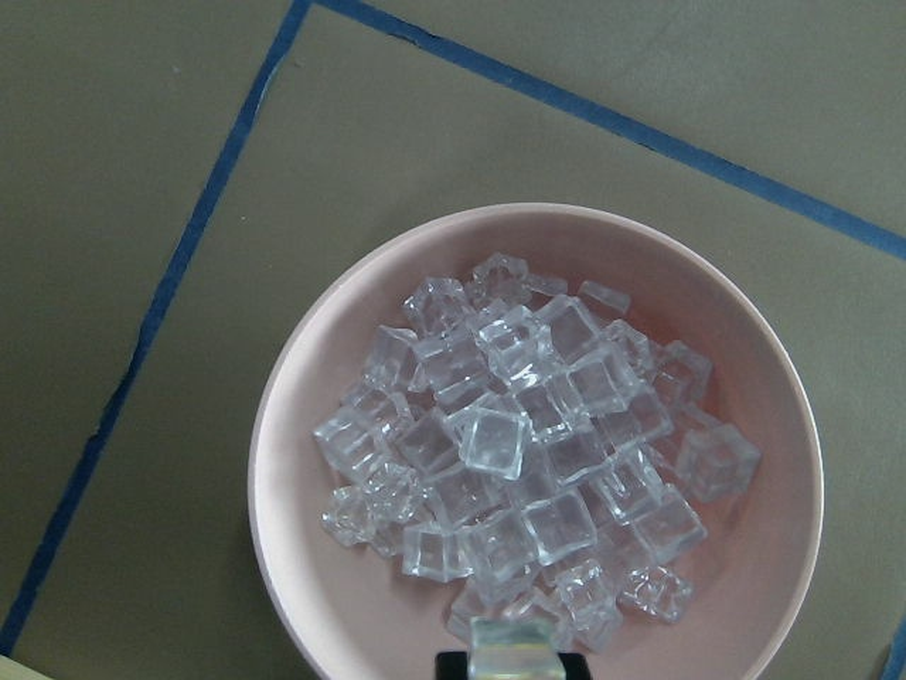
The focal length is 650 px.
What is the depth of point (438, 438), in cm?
27.7
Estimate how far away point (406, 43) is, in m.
0.336
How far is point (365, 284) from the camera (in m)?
0.246
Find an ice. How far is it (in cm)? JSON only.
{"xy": [715, 466], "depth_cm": 25.8}
